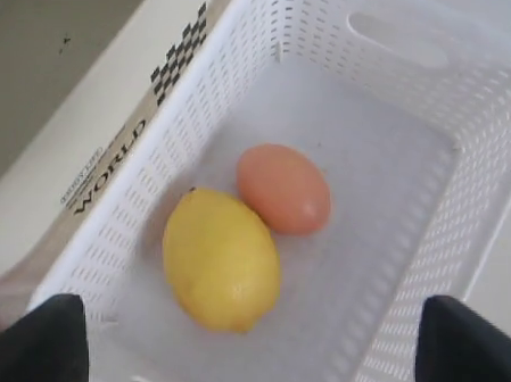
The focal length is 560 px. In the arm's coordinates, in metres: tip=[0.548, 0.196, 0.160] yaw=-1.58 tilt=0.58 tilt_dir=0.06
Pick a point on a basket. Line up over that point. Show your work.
Basket: at (420, 109)
Where the gripper would land: (260, 317)
Offset right in the picture ≈ 0.088 m
Offset up in the picture ≈ 0.115 m
Picture right, in the arm's axes = (cos(yaw), sin(yaw)) = (cos(-1.58), sin(-1.58)) = (-0.009, -1.000)
Picture up, in the arm's axes = (-sin(yaw), cos(yaw)) = (1.000, -0.009)
Move = offset right · picture right + offset up · picture up = 0.088 · (-0.009, -1.000) + 0.115 · (1.000, -0.009) = (0.114, -0.089) m
New position = tip + move = (0.548, 0.196) + (0.114, -0.089) = (0.662, 0.107) m
Length of the move = √(0.114² + (-0.089)²) = 0.145 m
Already lined up (within 0.02 m)? 0.145 ≥ 0.02, so no
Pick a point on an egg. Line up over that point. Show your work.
Egg: at (281, 184)
Where the gripper would land: (260, 317)
Offset right in the picture ≈ 0.009 m
Offset up in the picture ≈ 0.065 m
Picture right, in the arm's axes = (cos(yaw), sin(yaw)) = (cos(-1.58), sin(-1.58)) = (-0.009, -1.000)
Picture up, in the arm's axes = (-sin(yaw), cos(yaw)) = (1.000, -0.009)
Move = offset right · picture right + offset up · picture up = 0.009 · (-0.009, -1.000) + 0.065 · (1.000, -0.009) = (0.065, -0.010) m
New position = tip + move = (0.548, 0.196) + (0.065, -0.010) = (0.613, 0.186) m
Length of the move = √(0.065² + (-0.010)²) = 0.066 m
Already lined up (within 0.02 m)? 0.066 ≥ 0.02, so no
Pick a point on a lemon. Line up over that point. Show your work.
Lemon: at (221, 252)
Where the gripper would land: (260, 317)
Offset right in the picture ≈ -0.018 m
Offset up in the picture ≈ 0.029 m
Picture right, in the arm's axes = (cos(yaw), sin(yaw)) = (cos(-1.58), sin(-1.58)) = (-0.009, -1.000)
Picture up, in the arm's axes = (-sin(yaw), cos(yaw)) = (1.000, -0.009)
Move = offset right · picture right + offset up · picture up = -0.018 · (-0.009, -1.000) + 0.029 · (1.000, -0.009) = (0.029, 0.018) m
New position = tip + move = (0.548, 0.196) + (0.029, 0.018) = (0.577, 0.214) m
Length of the move = √(0.029² + 0.018²) = 0.034 m
Already lined up (within 0.02 m)? 0.034 ≥ 0.02, so no
